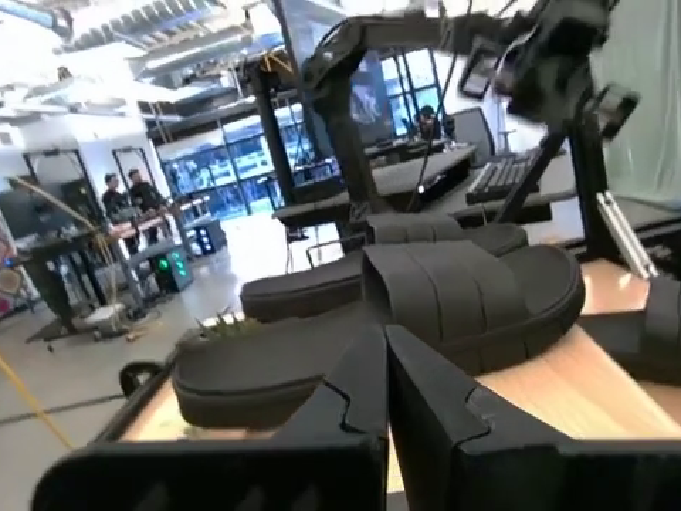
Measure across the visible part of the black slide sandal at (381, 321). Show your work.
True size ≈ 26.7 cm
Opposite edges: (171, 375), (580, 270)
Size in the image = sqrt((580 - 171)^2 + (375 - 270)^2) = 422 px
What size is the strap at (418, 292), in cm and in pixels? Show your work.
True size ≈ 10.2 cm
Opposite edges: (364, 295), (518, 287)
Size in the image = sqrt((518 - 364)^2 + (295 - 287)^2) = 154 px
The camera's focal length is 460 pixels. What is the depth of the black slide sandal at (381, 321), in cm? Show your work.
Distance from the camera = focal length * true size / size in the image = 460 * 26.7 / 422 = 29.1 cm
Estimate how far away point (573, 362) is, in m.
0.250
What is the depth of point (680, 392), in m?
0.405
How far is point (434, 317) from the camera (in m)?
0.265
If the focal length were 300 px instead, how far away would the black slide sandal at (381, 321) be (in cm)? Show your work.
Distance from the camera = focal length * true size / size in the image = 300 * 26.7 / 422 = 19.0 cm
